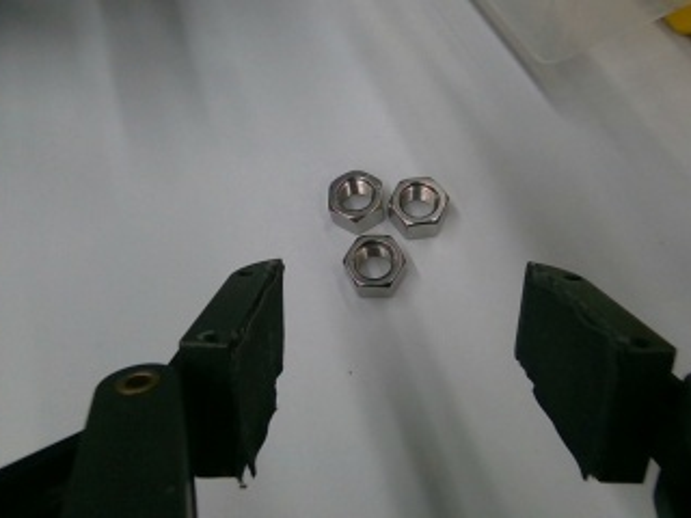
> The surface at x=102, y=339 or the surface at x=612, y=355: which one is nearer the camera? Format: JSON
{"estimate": "surface at x=612, y=355"}
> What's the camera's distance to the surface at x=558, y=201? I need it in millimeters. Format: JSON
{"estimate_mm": 186}
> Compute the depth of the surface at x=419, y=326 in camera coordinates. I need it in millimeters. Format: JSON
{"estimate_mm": 174}
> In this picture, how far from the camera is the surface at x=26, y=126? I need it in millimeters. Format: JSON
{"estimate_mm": 236}
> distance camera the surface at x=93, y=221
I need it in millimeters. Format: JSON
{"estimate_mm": 209}
